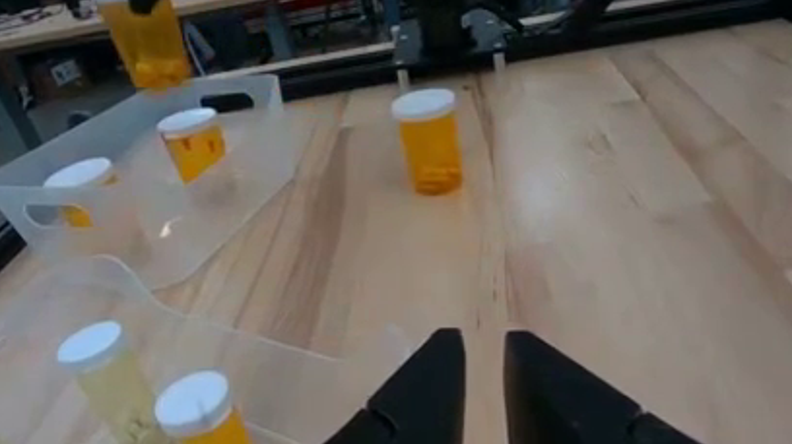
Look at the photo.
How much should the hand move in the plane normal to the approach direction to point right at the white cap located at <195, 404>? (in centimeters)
It's 9.5 centimeters to the left and 6.9 centimeters down.
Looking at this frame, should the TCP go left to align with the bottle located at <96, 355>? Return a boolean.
true
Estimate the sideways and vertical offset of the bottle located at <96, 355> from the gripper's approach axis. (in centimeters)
In the tool frame, pointing the fingers straight at the bottle located at <96, 355> calls for a shift of 15.1 centimeters to the left and 7.1 centimeters down.
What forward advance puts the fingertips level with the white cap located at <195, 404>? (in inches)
About 3.6 inches.
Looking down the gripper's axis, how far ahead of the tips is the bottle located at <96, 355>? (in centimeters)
13.2 centimeters or so.
